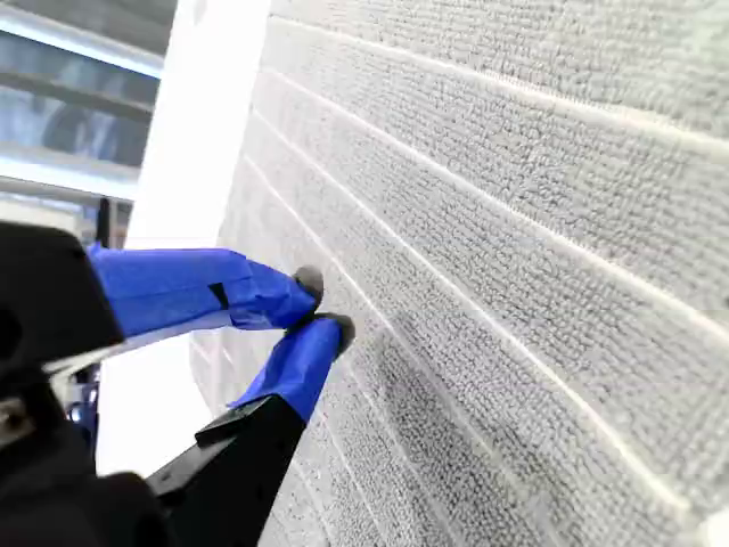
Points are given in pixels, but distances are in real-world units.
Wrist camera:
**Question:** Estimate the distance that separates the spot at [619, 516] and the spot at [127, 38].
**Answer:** About 200.9 cm.

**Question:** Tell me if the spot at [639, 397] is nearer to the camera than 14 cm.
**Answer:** yes

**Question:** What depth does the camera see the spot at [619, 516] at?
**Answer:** Around 8.5 cm.

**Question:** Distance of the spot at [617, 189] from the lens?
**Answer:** 9.3 cm, roughly.

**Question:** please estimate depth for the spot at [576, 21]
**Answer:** About 10.6 cm.

